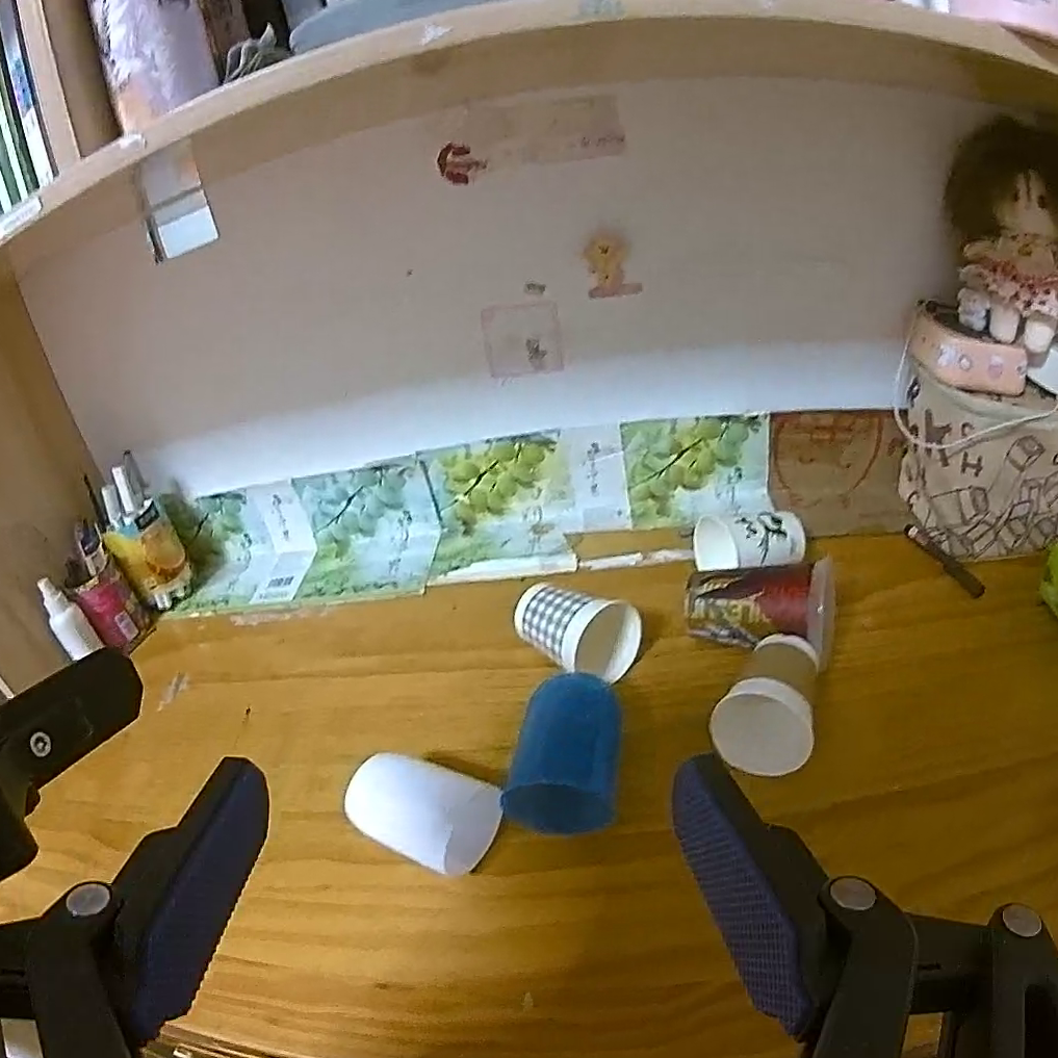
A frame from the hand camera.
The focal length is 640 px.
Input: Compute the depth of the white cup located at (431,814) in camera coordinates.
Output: ~368 mm
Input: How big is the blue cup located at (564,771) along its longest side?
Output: ~107 mm
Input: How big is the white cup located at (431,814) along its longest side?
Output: ~101 mm
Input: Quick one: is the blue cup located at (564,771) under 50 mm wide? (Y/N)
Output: N
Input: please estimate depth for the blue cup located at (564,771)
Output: ~367 mm
